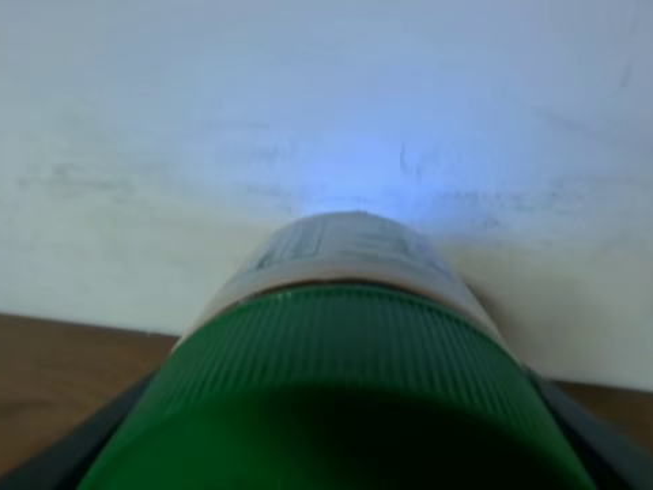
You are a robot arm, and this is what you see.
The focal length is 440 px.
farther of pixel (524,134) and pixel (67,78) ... pixel (67,78)
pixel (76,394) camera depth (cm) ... 32
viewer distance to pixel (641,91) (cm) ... 16
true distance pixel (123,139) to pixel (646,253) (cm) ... 27
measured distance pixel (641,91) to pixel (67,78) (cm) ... 25
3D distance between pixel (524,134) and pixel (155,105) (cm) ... 17
